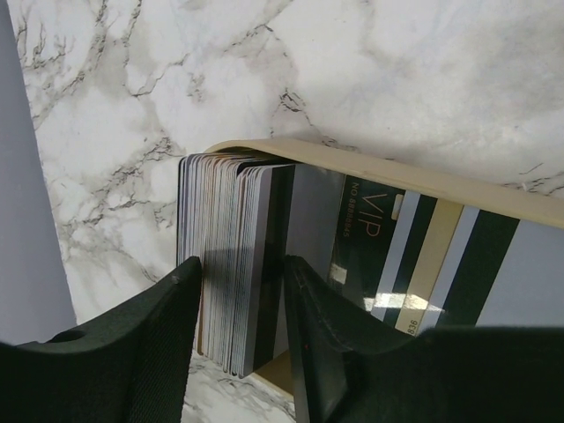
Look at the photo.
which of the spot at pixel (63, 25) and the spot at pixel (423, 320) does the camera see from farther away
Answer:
the spot at pixel (63, 25)
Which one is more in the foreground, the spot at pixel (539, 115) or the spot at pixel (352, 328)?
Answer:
the spot at pixel (352, 328)
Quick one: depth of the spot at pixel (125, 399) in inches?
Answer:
2.4 in
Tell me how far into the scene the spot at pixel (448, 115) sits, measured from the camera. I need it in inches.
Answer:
5.8 in
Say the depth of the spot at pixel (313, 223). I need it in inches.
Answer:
6.2 in
